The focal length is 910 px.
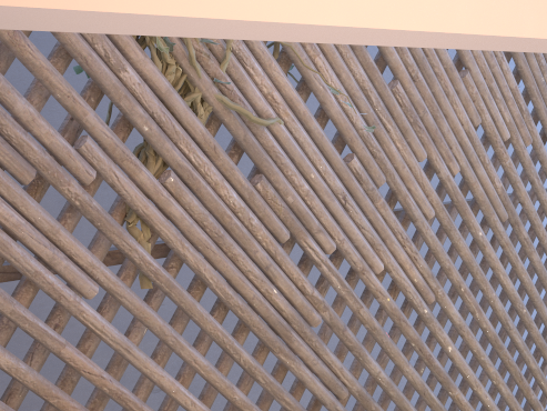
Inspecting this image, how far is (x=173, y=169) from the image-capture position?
1.91 meters

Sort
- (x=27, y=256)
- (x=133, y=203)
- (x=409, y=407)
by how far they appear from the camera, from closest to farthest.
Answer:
(x=27, y=256)
(x=133, y=203)
(x=409, y=407)

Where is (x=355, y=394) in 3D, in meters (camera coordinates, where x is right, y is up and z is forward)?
(0.20, -0.45, 2.27)

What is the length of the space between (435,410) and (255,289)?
789 mm

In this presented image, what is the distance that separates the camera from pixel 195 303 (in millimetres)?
1907

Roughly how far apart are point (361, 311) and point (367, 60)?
1.83ft

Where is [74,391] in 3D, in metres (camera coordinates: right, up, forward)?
(-0.71, -0.64, 3.29)

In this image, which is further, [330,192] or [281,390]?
[330,192]

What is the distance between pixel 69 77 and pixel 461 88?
1.38 m

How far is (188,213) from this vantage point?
1.93 m

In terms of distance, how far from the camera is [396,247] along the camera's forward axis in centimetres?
238

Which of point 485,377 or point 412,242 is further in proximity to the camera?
point 485,377

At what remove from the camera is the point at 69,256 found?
1.72m

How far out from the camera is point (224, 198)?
6.50 feet

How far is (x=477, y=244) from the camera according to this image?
2692 millimetres

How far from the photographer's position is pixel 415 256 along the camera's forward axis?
8.01 feet

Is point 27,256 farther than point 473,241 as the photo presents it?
No

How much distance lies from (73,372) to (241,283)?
16.4 inches

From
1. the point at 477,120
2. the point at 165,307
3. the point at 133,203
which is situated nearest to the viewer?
the point at 133,203

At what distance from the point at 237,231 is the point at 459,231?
0.94 meters

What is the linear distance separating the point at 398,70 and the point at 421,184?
273 millimetres

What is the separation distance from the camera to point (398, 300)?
435cm

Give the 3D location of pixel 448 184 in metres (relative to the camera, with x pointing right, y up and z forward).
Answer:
(0.46, 0.05, 2.55)
